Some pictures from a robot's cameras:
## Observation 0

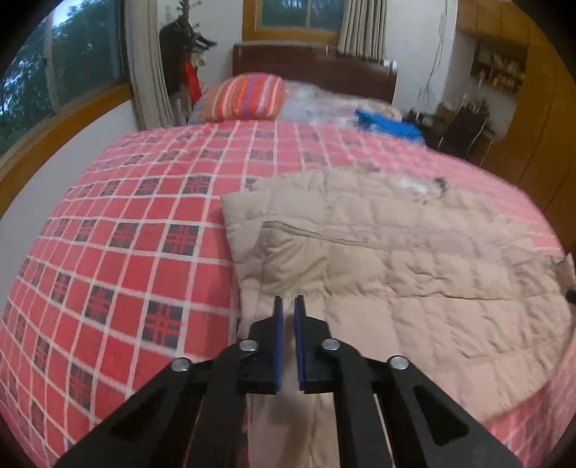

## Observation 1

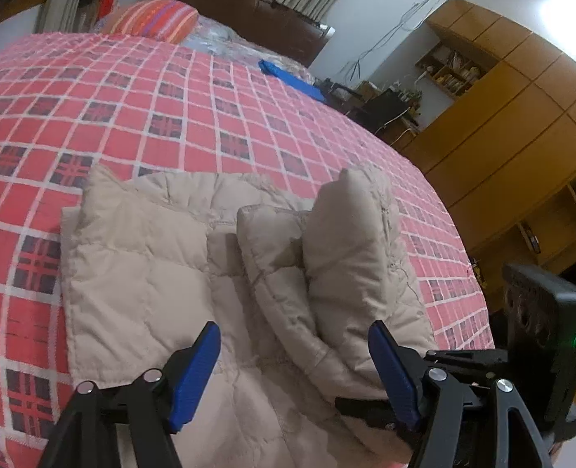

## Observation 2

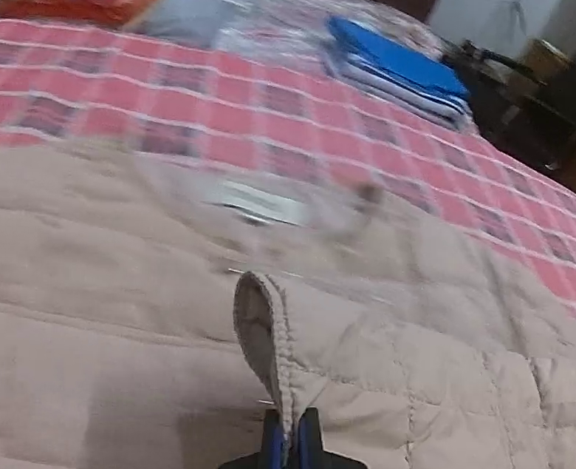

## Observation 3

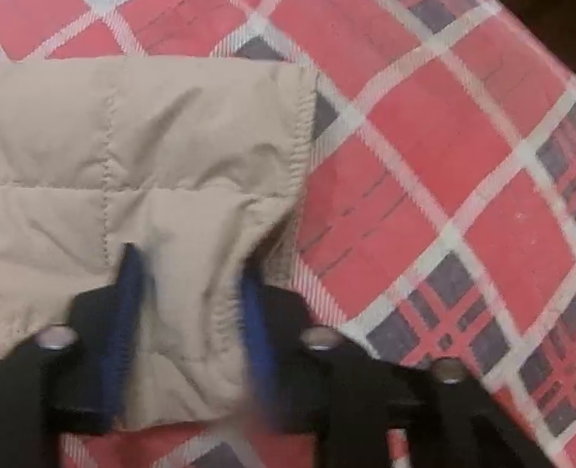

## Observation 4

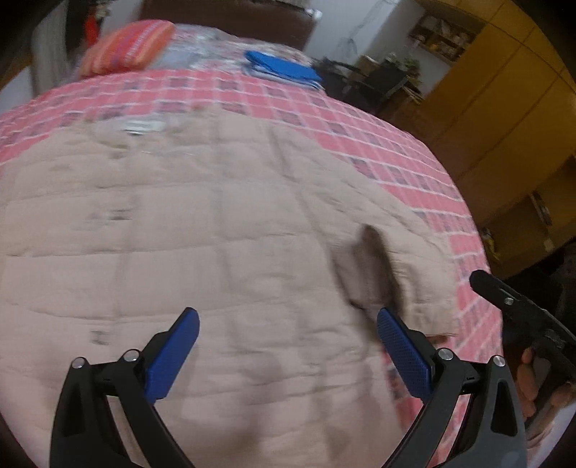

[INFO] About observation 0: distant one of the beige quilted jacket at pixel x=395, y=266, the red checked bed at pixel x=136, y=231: The red checked bed.
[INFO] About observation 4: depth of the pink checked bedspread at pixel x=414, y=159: 0.448 m.
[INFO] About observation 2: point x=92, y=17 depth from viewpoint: 0.952 m.
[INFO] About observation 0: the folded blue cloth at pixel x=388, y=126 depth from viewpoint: 1.215 m.
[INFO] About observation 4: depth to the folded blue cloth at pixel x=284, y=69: 1.035 m.
